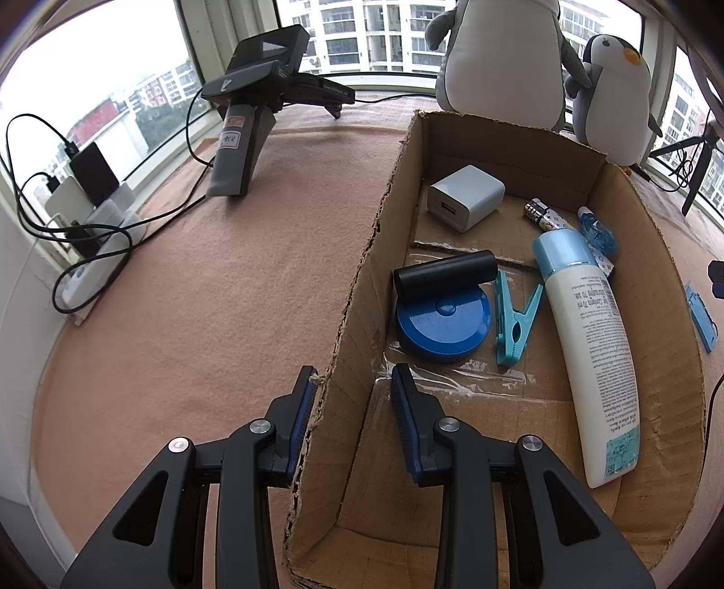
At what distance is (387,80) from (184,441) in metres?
0.514

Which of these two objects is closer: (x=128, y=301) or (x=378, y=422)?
(x=378, y=422)

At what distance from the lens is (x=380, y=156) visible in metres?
0.240

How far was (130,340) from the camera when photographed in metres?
0.161

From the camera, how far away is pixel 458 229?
0.555 feet

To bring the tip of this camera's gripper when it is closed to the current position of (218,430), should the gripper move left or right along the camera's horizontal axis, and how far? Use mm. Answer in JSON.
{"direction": "left", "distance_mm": 74}

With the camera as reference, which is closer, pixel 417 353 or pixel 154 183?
pixel 417 353

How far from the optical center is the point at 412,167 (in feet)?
0.516

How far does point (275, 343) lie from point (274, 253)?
6.7 cm

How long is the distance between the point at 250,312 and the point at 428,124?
0.589 feet

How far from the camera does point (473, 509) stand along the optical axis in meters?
0.046

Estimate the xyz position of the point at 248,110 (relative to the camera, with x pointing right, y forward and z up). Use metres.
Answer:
(-0.100, 0.198, 0.176)

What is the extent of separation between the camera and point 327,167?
0.781 ft

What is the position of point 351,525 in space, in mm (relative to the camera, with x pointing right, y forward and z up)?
(-2, 94, -98)

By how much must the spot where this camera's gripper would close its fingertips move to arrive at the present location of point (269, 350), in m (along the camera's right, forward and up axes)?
(-0.048, 0.018, 0.008)

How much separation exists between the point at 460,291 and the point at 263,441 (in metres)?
0.111

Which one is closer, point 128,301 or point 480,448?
point 480,448

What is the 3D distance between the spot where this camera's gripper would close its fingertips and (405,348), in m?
0.028

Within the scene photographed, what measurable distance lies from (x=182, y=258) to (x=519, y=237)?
0.849 ft

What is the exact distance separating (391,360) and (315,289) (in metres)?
0.064

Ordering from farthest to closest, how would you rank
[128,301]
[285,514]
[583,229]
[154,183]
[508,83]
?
[154,183] → [508,83] → [128,301] → [583,229] → [285,514]

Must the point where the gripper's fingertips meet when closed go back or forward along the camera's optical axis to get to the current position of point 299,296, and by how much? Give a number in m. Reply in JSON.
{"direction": "forward", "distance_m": 0.034}

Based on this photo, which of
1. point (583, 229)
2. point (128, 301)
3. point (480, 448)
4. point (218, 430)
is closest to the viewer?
point (480, 448)

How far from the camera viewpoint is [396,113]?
1.017ft

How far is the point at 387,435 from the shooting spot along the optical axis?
11.4cm

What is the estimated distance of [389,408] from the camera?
12.0 cm

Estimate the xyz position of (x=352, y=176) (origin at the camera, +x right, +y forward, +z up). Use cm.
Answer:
(-0.3, 22.5, 10.9)
